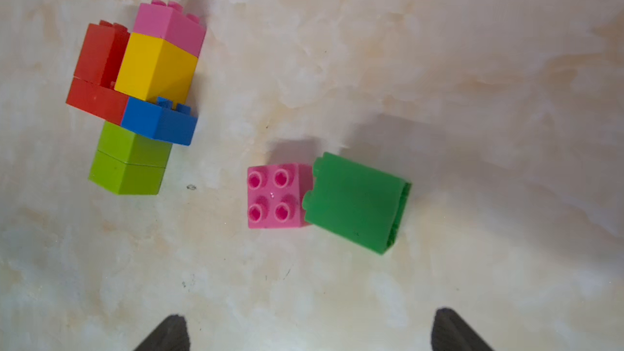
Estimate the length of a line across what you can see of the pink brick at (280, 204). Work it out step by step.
Real span: about 3.1 cm
Opposite edges: (280, 165), (281, 228)
Span in pixels = sqrt((281 - 280)^2 + (228 - 165)^2) = 63 px
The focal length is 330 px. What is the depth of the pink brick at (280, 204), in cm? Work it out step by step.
Depth = focal length * real span / span in pixels = 330 * 3.1 / 63 = 16.2 cm
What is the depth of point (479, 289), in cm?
14.8
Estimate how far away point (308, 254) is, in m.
0.18
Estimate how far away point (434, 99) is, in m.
0.17
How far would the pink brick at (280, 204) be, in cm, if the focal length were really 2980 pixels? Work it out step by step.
Depth = focal length * real span / span in pixels = 2980 * 3.1 / 63 = 146.6 cm
